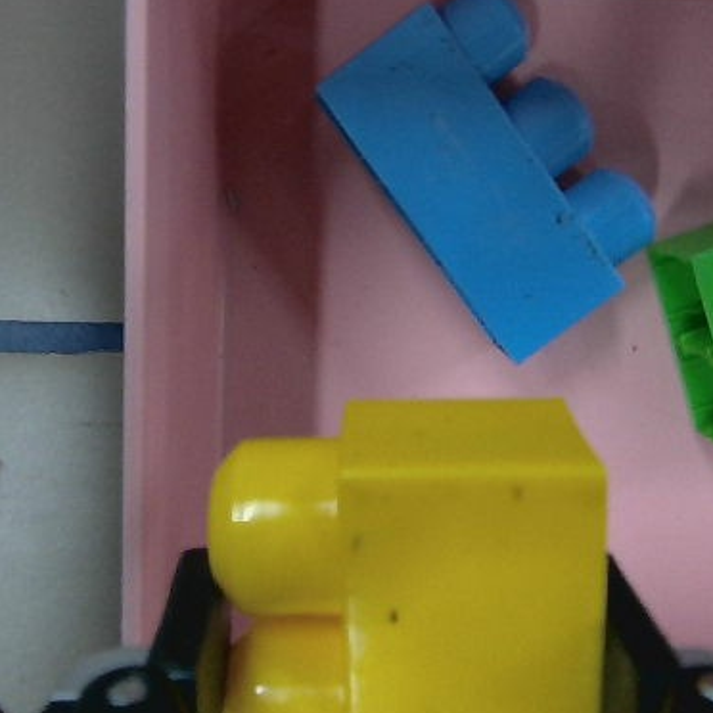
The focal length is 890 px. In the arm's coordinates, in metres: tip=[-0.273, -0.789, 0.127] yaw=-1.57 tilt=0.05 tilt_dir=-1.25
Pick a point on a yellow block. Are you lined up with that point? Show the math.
Yellow block: at (459, 554)
Spot straight below the gripper: (407, 588)
Gap right in the image ~ 0.004 m
Gap up in the image ~ 0.021 m
Image right, in the arm's axes = (cos(yaw), sin(yaw)) = (cos(-1.57), sin(-1.57)) = (0.001, -1.000)
Image up, in the arm's axes = (-sin(yaw), cos(yaw)) = (1.000, 0.001)
Move = gap right * image right + gap up * image up = 0.004 * (0.001, -1.000) + 0.021 * (1.000, 0.001) = (0.021, -0.004) m
Goal = tip + move = (-0.273, -0.789) + (0.021, -0.004) = (-0.252, -0.793) m
Distance to move = sqrt(0.021**2 + (-0.004)**2) = 0.021 m
Lined up (within 0.02 m)? 0.021 >= 0.02, so no
